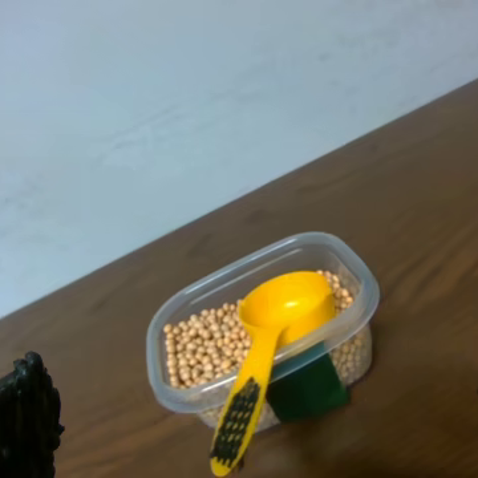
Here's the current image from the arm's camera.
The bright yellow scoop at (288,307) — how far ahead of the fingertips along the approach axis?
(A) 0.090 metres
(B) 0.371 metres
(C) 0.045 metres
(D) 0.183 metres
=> D
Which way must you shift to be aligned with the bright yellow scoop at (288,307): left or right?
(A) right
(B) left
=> A
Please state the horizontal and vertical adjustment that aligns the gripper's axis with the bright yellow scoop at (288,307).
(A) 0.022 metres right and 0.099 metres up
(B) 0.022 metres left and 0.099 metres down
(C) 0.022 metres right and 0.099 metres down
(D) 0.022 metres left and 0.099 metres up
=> C
